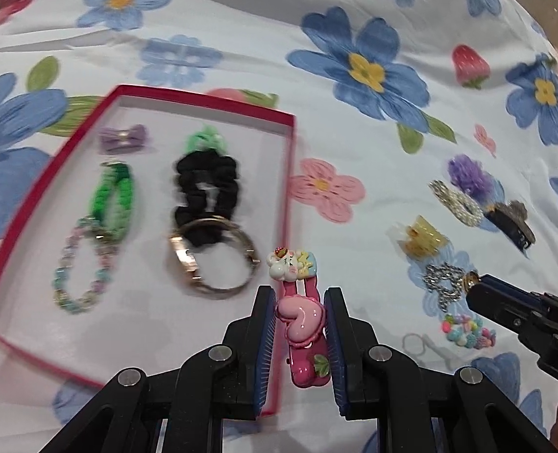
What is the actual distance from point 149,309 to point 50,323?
0.255ft

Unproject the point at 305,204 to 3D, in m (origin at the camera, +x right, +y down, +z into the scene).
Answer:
(0.025, -0.020, 0.281)

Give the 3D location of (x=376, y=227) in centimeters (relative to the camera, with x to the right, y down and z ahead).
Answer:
(9.7, 0.2, 28.8)

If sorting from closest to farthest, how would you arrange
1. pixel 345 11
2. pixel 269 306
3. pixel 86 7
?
pixel 269 306, pixel 86 7, pixel 345 11

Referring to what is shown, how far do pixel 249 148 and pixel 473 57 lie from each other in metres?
0.581

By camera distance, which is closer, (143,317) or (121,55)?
(143,317)

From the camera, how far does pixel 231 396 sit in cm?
6.9

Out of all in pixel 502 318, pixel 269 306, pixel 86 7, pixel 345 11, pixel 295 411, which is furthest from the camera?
pixel 345 11

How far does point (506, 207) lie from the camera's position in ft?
1.161

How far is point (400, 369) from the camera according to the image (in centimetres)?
7.1

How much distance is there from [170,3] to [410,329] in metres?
0.521

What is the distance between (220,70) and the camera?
1.173 feet

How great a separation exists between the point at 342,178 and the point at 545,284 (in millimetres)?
376

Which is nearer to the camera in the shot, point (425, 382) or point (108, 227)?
point (425, 382)

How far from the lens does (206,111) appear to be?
312 mm

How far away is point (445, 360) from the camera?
217mm

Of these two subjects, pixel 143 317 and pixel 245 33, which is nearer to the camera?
pixel 143 317

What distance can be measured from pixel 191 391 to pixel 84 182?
237 mm

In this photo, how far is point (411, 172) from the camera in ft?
1.179

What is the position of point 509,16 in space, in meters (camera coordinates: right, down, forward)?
(0.546, -0.506, 0.429)

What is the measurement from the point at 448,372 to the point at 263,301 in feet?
0.679

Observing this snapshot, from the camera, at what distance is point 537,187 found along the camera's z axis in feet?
1.670

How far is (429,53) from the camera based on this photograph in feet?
1.615
